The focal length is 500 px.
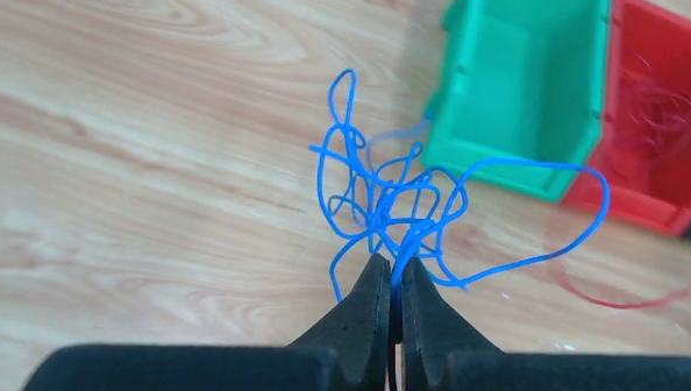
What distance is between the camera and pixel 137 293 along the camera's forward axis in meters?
0.351

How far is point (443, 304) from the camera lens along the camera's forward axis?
10.3 cm

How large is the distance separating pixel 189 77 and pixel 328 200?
0.462 ft

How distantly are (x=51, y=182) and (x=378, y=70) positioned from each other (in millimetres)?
254

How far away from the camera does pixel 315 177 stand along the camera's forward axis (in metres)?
0.393

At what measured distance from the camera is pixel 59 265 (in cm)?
34.7

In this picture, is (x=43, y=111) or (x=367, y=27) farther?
(x=367, y=27)

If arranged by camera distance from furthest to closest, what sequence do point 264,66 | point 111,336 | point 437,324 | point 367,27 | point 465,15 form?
1. point 367,27
2. point 264,66
3. point 465,15
4. point 111,336
5. point 437,324

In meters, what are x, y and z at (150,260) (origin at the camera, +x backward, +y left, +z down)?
(-0.358, 0.132, 0.044)

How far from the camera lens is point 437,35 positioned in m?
0.446

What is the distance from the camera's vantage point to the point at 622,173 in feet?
1.447

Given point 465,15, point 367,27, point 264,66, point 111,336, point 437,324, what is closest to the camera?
point 437,324

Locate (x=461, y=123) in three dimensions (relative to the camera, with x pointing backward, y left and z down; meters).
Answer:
(-0.425, -0.100, -0.062)

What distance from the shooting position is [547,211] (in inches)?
16.59

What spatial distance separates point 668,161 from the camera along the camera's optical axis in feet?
1.399

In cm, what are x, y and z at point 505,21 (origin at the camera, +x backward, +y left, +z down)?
(-45.5, -14.9, -16.2)

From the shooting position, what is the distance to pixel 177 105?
1.275 feet

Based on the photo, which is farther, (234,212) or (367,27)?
(367,27)

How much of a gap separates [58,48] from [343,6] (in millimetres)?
218

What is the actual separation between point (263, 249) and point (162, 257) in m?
0.068

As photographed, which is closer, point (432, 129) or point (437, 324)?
point (437, 324)

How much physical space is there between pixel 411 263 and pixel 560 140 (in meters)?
0.312

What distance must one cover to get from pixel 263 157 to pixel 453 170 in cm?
14.6
